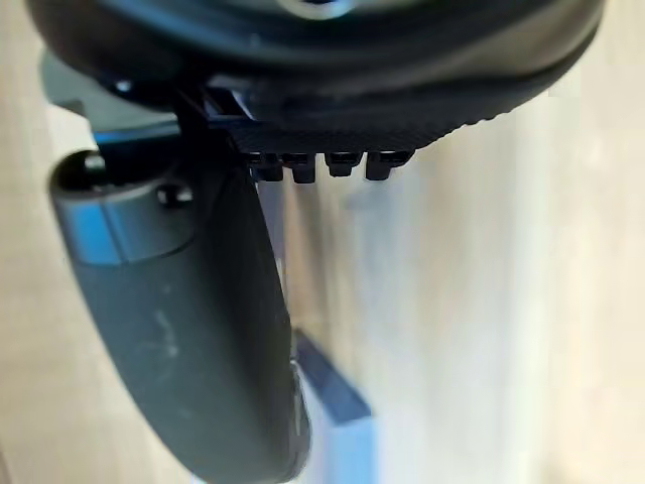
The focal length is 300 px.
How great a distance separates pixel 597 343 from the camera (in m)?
0.11

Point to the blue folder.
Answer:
[335,390]

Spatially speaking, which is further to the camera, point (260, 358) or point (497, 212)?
point (497, 212)

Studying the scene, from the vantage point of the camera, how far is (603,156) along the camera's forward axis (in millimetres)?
100

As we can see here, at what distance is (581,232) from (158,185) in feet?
0.43

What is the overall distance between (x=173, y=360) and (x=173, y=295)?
16mm

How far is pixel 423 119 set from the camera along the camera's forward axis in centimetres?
5.6

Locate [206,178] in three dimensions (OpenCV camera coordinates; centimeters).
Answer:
(-2.1, -1.2, 5.4)

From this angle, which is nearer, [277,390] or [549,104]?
[277,390]

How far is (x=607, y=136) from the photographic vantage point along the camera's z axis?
9.8 cm

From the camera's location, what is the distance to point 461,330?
0.493 feet

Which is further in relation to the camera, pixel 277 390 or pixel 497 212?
pixel 497 212

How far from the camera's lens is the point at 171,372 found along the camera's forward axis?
0.06 m

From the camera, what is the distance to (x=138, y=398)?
0.221ft

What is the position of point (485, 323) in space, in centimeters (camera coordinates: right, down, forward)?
(7.3, 3.6, 14.1)

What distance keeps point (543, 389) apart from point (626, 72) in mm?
120

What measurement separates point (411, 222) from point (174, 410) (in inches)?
5.12

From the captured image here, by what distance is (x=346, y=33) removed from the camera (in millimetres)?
42
